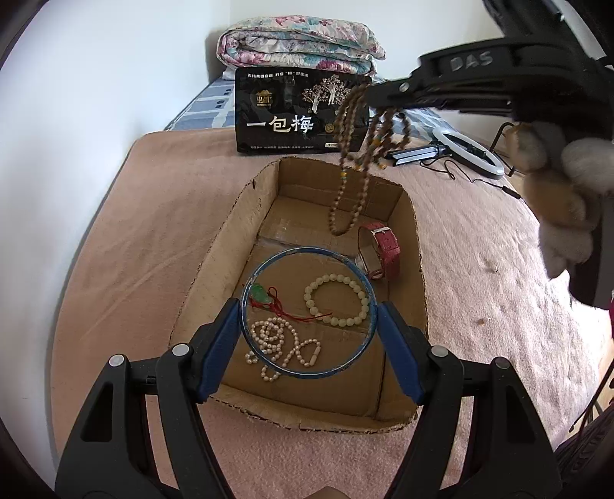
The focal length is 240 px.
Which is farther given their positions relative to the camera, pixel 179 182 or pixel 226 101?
pixel 226 101

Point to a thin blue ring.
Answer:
(307, 251)

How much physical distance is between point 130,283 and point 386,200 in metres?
0.32

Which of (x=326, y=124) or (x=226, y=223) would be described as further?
(x=326, y=124)

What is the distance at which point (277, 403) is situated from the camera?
0.502ft

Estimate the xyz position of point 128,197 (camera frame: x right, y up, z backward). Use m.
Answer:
(-0.280, 0.069, -0.288)

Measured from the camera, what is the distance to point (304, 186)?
30.1cm

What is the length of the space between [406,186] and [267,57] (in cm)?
84.4

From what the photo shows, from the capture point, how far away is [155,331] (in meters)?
0.18

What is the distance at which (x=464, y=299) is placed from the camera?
0.24 metres

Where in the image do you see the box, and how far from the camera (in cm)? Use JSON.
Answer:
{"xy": [215, 265], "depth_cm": 18.4}

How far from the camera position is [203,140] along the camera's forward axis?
1.307ft

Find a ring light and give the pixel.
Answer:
(468, 151)

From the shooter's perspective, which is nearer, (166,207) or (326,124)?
(166,207)

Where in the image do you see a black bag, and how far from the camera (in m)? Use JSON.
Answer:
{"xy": [299, 111], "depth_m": 0.348}

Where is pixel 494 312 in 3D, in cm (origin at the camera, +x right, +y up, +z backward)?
(24.6, -9.3, -23.1)

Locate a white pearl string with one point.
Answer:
(276,337)

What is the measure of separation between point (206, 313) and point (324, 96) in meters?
0.36

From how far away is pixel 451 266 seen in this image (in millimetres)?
273

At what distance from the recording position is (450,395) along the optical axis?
1.96 inches

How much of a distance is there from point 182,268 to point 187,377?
194mm

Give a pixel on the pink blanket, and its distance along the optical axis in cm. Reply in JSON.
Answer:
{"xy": [153, 215], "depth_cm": 27.2}

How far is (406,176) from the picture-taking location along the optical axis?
0.40 m
